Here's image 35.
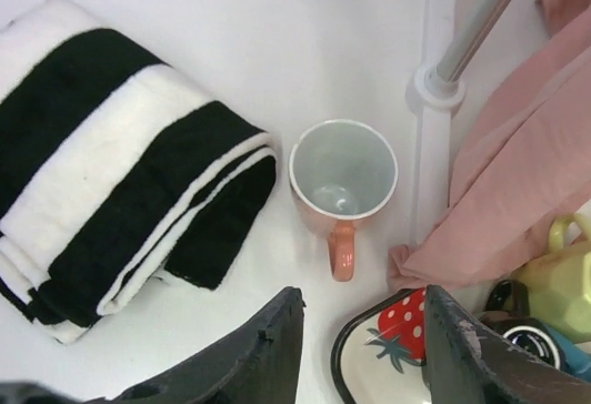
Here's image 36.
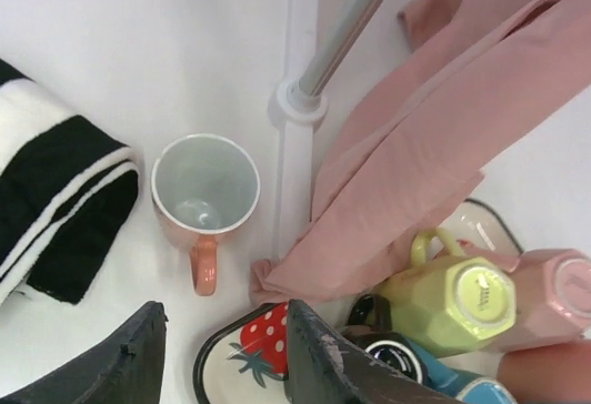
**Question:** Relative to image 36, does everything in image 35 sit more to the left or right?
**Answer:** Right.

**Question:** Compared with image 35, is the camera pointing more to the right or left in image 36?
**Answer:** Right.

